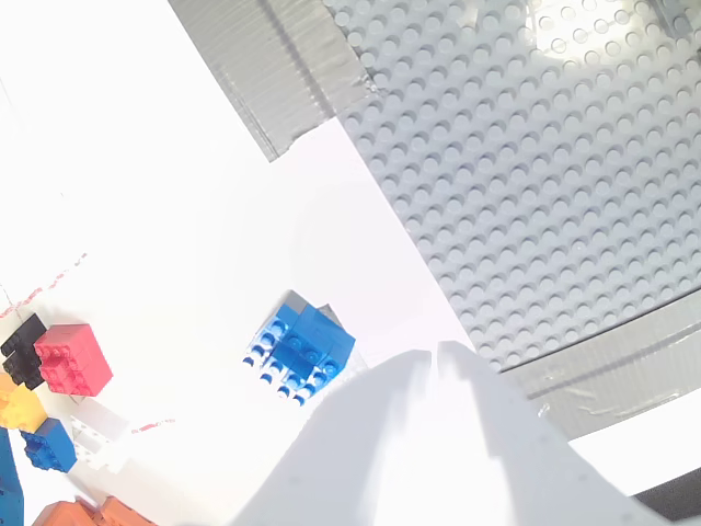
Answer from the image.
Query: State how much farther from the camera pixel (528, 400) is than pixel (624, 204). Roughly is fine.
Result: around 4 centimeters
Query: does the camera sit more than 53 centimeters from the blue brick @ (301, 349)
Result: no
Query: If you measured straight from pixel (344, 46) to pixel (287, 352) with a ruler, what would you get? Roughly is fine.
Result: around 11 centimeters
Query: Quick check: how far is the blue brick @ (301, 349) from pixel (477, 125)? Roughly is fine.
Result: around 10 centimeters
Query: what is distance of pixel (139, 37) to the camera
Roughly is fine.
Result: around 20 centimeters
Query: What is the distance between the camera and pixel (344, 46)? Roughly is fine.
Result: around 19 centimeters
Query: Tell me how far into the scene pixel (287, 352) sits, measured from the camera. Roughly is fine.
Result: around 22 centimeters
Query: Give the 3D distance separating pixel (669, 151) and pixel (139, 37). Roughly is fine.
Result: around 20 centimeters
